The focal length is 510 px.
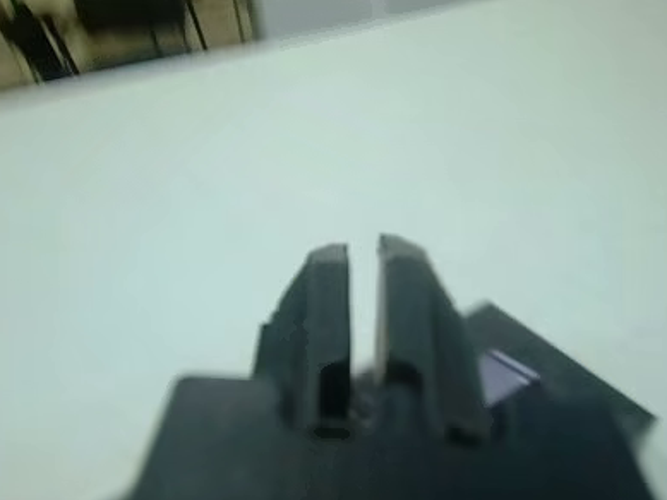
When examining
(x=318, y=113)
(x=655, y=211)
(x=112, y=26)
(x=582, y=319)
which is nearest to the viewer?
(x=582, y=319)

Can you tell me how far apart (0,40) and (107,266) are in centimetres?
253.5

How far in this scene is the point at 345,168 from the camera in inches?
12.13

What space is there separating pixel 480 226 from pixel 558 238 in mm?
35

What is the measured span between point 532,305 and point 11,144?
15.42 inches

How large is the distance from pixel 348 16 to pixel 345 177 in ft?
8.72

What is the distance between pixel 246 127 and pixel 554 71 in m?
0.26

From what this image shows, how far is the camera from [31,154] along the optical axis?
1.232 ft

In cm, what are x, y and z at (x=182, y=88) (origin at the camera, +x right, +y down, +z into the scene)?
(-13.5, -14.5, 47.8)

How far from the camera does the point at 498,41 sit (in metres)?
0.51

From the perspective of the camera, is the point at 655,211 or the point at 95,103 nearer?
the point at 655,211

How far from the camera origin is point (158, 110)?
43.4 cm

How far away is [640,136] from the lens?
303 millimetres

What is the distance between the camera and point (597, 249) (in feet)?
0.70

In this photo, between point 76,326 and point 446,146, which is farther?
point 446,146

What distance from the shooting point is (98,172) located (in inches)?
13.38

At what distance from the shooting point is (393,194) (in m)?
0.28

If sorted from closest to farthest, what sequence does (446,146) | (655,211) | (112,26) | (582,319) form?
(582,319)
(655,211)
(446,146)
(112,26)

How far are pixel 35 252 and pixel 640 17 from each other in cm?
60.4

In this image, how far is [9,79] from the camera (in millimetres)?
2316

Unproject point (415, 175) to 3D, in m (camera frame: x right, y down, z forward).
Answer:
(0.047, -0.042, 0.292)

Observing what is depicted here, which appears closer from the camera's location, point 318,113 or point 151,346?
point 151,346

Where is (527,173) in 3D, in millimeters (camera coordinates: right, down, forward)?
(107, -42, 278)
